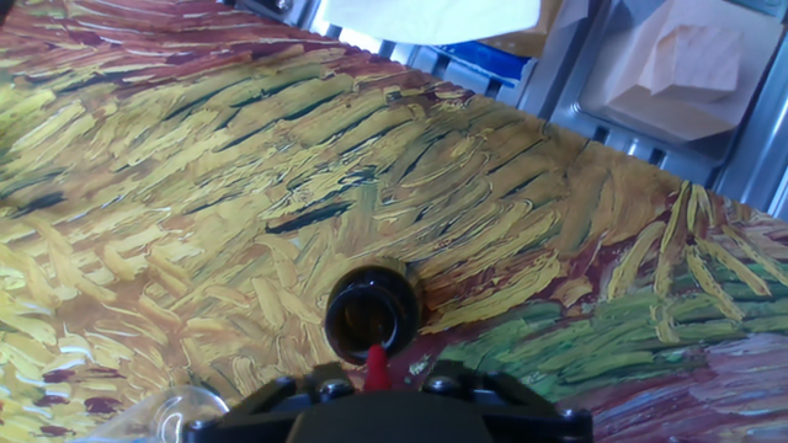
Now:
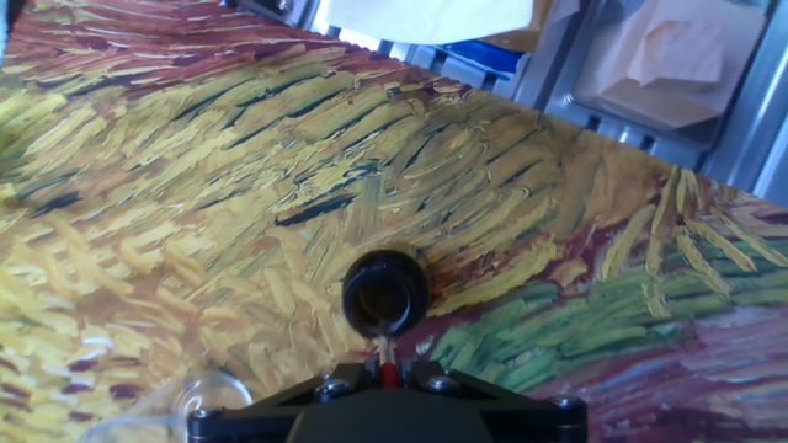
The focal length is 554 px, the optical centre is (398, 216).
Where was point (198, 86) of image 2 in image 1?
[192, 85]
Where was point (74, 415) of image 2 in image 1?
[47, 429]
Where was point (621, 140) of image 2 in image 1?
[629, 153]
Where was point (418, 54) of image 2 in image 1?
[419, 58]
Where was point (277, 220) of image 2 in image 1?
[268, 227]
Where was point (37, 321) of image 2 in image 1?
[13, 327]
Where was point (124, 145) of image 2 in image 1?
[113, 145]
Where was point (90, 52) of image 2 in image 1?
[82, 47]
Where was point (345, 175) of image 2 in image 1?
[340, 182]
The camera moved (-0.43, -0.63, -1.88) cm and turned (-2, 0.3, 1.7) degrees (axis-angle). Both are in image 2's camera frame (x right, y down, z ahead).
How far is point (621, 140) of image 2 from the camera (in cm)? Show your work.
Match in image 1: (629, 153)
Lens distortion: small
Corrected for the turn = (629, 153) rotated by (2, -0.3, -1.7) degrees = (624, 127)
Shift in y = 127 - 140 = -13 px
Pixels from centre = 127 - 216 = -89 px
Depth = (focal length * move down - pixels from centre * move ahead) / shift = (554 * (-0.63) - (-89) * (-1.88)) / (-13) = (-349.02 - 167.32) / (-13) = -516.34 / (-13) = 39.7 cm
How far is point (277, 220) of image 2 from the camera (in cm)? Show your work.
Match in image 1: (268, 227)
Lens distortion: small
Corrected for the turn = (268, 227) rotated by (2, -0.3, -1.7) degrees = (265, 212)
Shift in x = 265 - 277 = -12 px
Pixels from centre = 265 - 398 = -133 px
Depth = (focal length * move right - pixels from centre * move ahead) / shift = (554 * (-0.43) - (-133) * (-1.88)) / (-12) = (-238.22 - 250.04) / (-12) = -488.26 / (-12) = 40.7 cm
